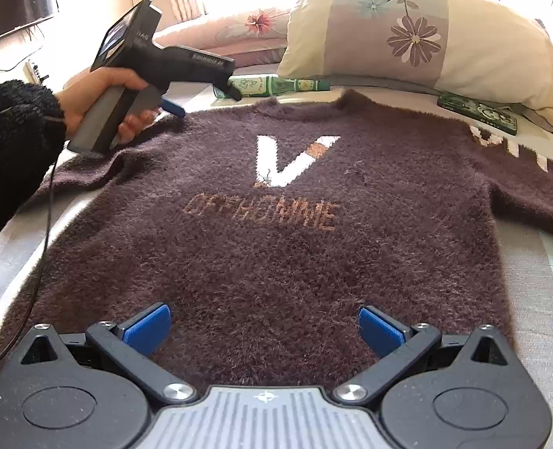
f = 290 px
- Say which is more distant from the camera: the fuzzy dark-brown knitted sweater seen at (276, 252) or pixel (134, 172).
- Pixel (134, 172)
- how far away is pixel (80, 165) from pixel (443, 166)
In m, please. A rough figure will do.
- Around 0.50 m
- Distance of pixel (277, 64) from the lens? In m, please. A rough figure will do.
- Around 0.78 m
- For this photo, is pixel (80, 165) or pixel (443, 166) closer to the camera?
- Pixel (443, 166)
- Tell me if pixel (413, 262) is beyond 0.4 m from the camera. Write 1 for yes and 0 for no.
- 0
